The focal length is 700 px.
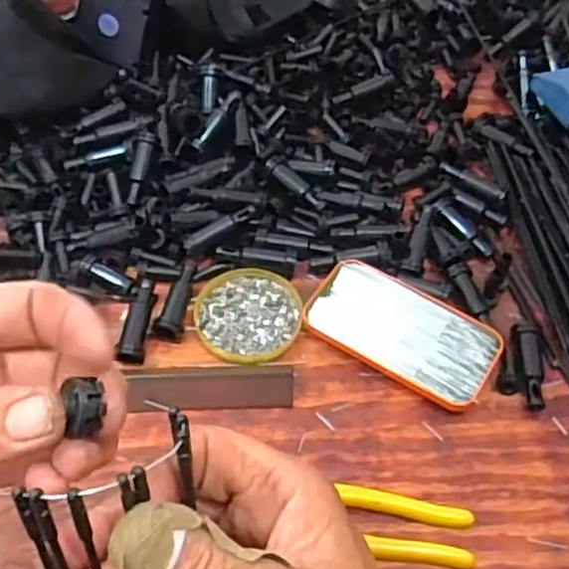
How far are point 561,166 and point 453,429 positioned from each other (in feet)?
0.947

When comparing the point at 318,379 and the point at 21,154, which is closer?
the point at 318,379

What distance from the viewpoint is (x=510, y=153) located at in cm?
65.9

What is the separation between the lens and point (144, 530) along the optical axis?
203 millimetres

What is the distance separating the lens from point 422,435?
508mm

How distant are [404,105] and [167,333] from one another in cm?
35.8

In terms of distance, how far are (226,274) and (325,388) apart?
130mm

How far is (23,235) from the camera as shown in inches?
23.50

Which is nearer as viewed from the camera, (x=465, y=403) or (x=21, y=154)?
(x=465, y=403)

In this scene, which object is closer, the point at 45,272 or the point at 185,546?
the point at 185,546

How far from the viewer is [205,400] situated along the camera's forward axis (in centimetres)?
51.8

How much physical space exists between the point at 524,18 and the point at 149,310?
557mm

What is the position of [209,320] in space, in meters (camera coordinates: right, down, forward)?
(-0.059, 0.028, 0.554)

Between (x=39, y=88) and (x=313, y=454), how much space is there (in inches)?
16.66

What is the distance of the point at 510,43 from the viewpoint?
2.575 ft

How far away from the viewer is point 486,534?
46.3 centimetres

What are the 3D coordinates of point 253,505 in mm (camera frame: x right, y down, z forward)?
(-11, 76, 246)

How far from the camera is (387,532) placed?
470mm

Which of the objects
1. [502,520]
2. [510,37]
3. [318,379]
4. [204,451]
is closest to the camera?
[204,451]

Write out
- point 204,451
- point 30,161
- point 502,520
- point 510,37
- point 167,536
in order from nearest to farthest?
point 167,536 < point 204,451 < point 502,520 < point 30,161 < point 510,37

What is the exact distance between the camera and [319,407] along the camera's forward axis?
518 millimetres

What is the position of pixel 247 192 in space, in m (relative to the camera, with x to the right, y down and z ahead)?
(-0.033, -0.081, 0.612)

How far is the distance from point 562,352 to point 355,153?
259 millimetres
